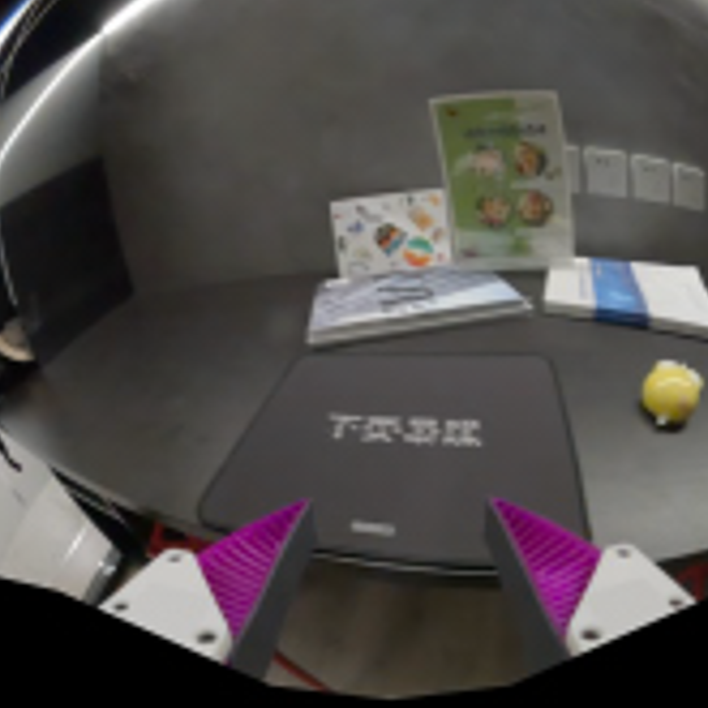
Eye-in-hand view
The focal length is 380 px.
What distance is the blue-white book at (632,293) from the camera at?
43.2 cm
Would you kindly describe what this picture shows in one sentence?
Two gripper fingers with purple ribbed parts reach over a dark table holding a black mat with white characters, some books or booklets, a green upright sheet and a small yellow object, with a grey wall behind.
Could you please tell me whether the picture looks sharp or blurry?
The picture looks rather soft and blurry.
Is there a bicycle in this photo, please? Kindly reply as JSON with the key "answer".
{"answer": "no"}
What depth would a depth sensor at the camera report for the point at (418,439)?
30.6 cm
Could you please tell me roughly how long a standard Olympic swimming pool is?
A standard Olympic swimming pool is 50 metres long.
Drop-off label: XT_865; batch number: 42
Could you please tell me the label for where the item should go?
The drop-off label is XT_865.
